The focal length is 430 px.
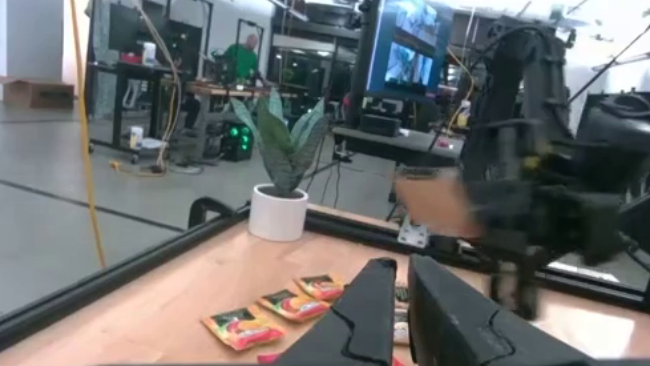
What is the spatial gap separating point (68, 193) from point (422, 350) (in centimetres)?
364.0

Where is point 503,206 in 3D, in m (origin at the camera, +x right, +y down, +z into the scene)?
(0.153, 0.020, 0.358)

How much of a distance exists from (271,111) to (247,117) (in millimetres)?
43

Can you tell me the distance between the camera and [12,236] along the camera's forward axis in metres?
2.452

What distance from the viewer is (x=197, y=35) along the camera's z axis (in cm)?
473.6

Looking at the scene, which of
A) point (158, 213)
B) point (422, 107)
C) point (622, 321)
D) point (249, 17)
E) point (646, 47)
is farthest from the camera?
point (249, 17)

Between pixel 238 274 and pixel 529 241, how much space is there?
371mm

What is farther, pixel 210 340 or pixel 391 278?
pixel 210 340

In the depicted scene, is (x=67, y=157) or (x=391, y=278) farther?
(x=67, y=157)

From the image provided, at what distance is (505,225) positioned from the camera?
1.184ft

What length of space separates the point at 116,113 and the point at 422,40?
390.1 cm

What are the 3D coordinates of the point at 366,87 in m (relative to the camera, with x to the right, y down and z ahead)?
(0.124, -0.282, 1.272)

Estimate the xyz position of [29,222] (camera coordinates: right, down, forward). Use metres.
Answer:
(-1.741, 0.237, 2.659)

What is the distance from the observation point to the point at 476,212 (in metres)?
0.357

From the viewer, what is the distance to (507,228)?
0.361 metres

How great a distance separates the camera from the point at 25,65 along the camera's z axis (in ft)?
17.687

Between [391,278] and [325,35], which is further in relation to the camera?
[325,35]

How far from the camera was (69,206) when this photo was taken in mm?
2999

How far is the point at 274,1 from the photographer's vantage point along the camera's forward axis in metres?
5.018

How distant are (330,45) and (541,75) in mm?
4594

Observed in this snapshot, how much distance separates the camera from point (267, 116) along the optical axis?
658 millimetres

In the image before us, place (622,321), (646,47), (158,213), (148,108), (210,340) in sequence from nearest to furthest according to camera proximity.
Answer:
1. (210,340)
2. (622,321)
3. (158,213)
4. (646,47)
5. (148,108)

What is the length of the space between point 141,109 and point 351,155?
396.4cm
